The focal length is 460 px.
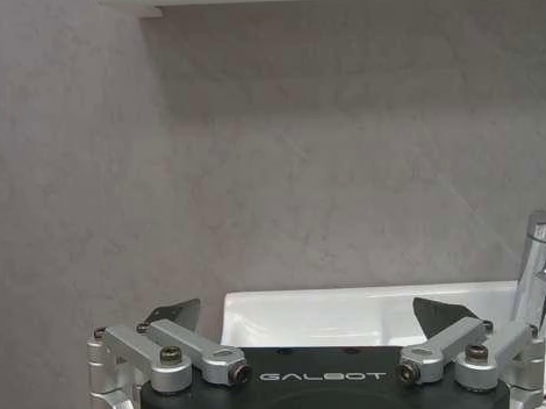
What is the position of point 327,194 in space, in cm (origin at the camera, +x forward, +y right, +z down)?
(60.3, 7.1, -1.3)

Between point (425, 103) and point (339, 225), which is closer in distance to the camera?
point (425, 103)

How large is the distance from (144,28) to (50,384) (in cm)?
53.8

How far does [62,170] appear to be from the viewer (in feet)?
1.967

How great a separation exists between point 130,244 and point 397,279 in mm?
372

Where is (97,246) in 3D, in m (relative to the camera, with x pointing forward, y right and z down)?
(0.630, -0.240, 0.058)

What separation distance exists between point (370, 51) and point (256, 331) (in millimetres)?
386

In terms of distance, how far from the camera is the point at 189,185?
602 millimetres

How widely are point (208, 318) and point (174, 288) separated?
0.066 m

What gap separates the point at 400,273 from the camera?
0.636 metres

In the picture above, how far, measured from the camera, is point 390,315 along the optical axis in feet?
2.037

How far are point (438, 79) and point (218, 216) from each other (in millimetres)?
330

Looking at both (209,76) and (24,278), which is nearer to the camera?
(209,76)

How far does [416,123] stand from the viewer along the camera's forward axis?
57.6cm

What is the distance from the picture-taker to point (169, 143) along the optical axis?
587 millimetres

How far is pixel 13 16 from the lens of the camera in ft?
1.796

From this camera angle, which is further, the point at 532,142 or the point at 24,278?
the point at 24,278

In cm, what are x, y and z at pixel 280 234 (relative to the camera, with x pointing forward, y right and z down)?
(62.1, 1.0, 4.0)

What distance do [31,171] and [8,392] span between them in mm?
357

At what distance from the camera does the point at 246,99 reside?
56.9 cm

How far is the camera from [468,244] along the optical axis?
623mm
